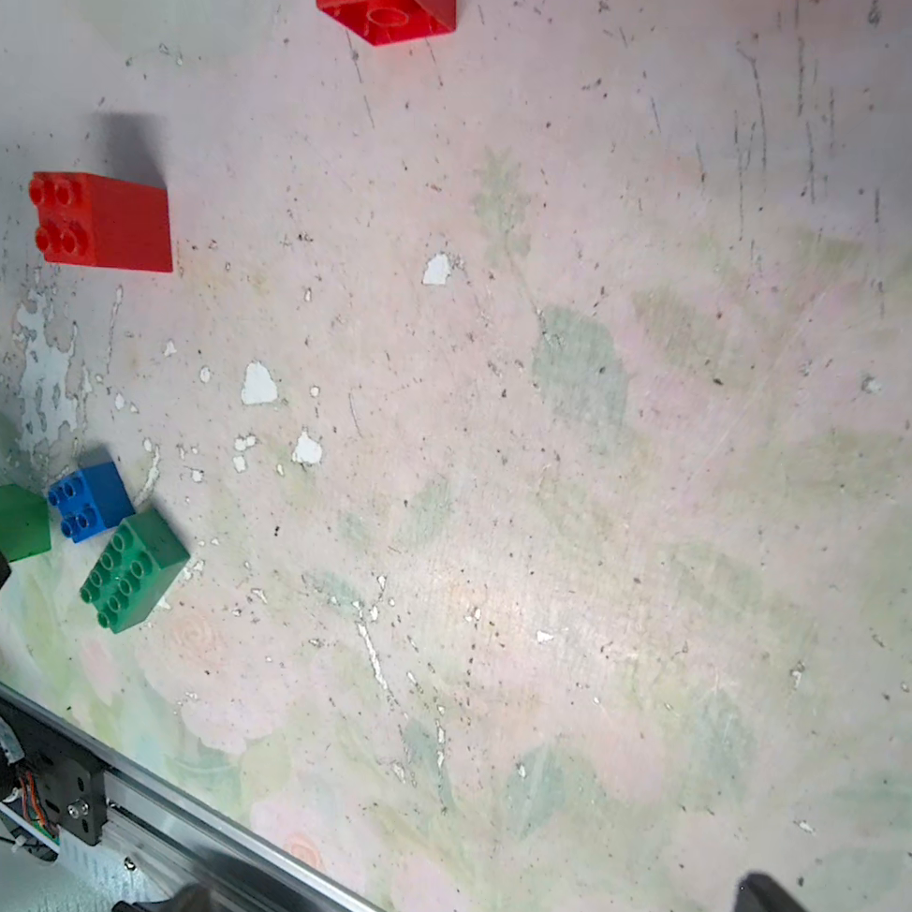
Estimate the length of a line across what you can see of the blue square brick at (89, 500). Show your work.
True span ≈ 3.8 cm
Opposite edges: (59, 514), (123, 486)
Span in the image = √((123 − 59)² + (514 − 486)²) = 70 px
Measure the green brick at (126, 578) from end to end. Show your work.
True span ≈ 6.5 cm
Opposite edges: (97, 617), (168, 525)
Span in the image = √((168 − 97)² + (617 − 525)²) = 116 px
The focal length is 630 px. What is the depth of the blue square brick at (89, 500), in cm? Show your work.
Distance from the camera = focal length × true span ÷ span in the image = 630 × 3.8 ÷ 70 = 34.2 cm
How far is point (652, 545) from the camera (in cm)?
22.8
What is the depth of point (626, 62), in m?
0.192
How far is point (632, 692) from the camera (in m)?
0.248
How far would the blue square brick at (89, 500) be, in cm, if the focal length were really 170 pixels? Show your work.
Distance from the camera = focal length × true span ÷ span in the image = 170 × 3.8 ÷ 70 = 9.2 cm
